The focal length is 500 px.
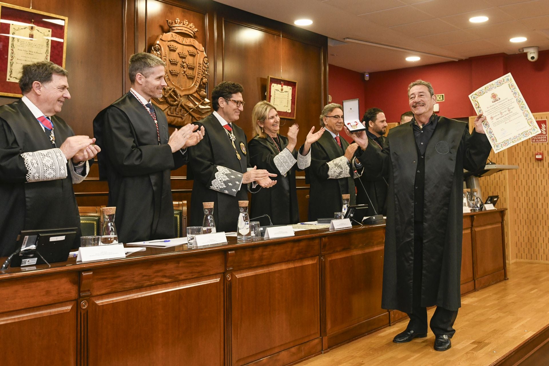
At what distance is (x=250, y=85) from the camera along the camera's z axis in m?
5.29

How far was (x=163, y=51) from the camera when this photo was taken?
438 centimetres

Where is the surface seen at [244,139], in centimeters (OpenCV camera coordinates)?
(-21, -29, 344)

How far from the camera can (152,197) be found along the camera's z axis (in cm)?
270

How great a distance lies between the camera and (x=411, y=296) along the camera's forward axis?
2.97m

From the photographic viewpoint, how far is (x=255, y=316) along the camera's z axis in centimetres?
248

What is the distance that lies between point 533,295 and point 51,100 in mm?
4305

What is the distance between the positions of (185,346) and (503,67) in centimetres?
658

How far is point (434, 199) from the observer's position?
2.94 metres

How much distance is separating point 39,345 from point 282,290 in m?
1.28

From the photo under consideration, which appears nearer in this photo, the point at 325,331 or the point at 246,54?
the point at 325,331

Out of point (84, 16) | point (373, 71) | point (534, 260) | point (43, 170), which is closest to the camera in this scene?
point (43, 170)

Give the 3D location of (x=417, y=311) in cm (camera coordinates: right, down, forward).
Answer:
(89, 80, 312)

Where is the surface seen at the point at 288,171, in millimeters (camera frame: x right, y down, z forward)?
(106, -87, 3781)

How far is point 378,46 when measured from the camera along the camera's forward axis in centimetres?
660

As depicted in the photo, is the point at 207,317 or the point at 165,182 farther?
the point at 165,182

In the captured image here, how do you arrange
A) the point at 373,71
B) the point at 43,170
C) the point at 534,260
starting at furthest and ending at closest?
the point at 373,71
the point at 534,260
the point at 43,170

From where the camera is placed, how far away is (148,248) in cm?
227

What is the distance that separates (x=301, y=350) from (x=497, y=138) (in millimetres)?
1630

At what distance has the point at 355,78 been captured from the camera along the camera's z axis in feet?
27.1

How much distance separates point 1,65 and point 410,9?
12.5ft

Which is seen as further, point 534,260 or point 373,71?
point 373,71

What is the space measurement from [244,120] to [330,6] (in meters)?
1.43
